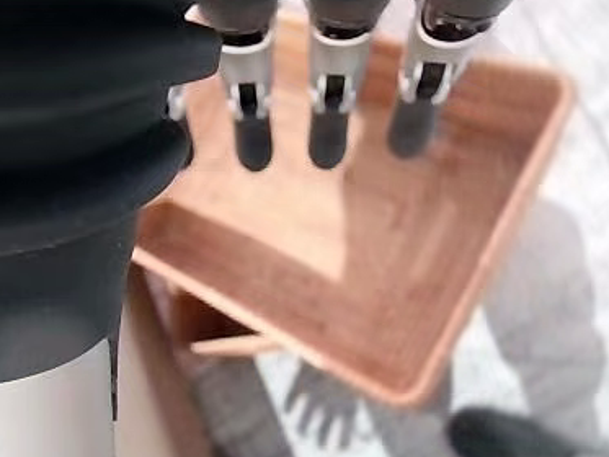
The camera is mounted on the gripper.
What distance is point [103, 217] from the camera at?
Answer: 6.5 centimeters.
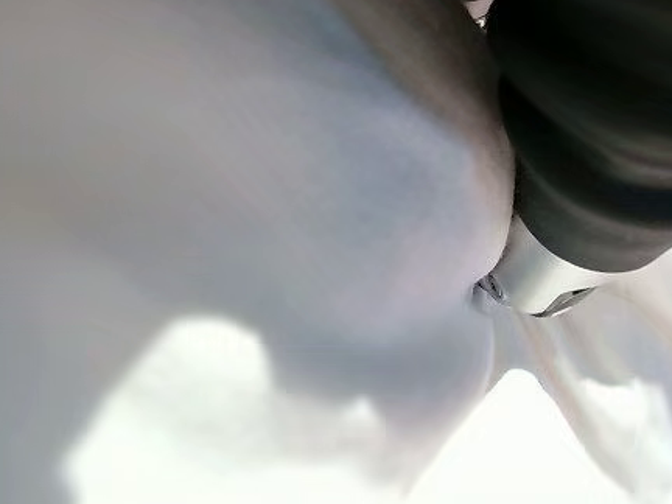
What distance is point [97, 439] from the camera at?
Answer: 9.1 centimeters.
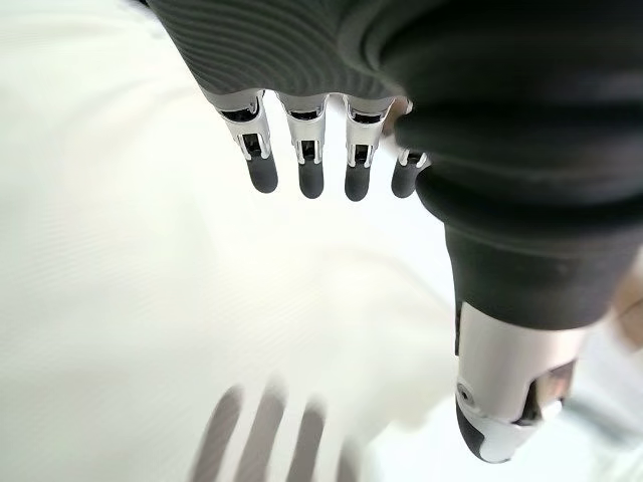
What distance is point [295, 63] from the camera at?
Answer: 7.6 centimeters.
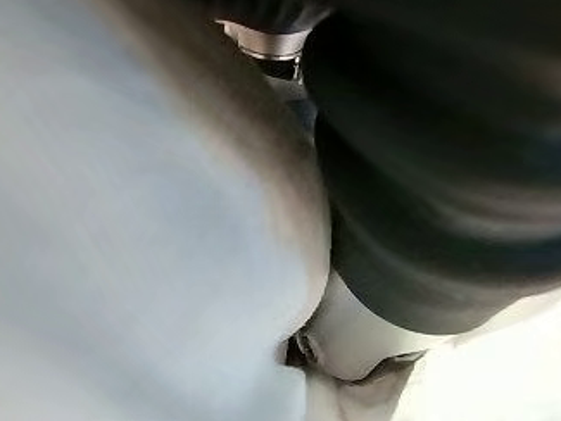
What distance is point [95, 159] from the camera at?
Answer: 8.2 centimeters.
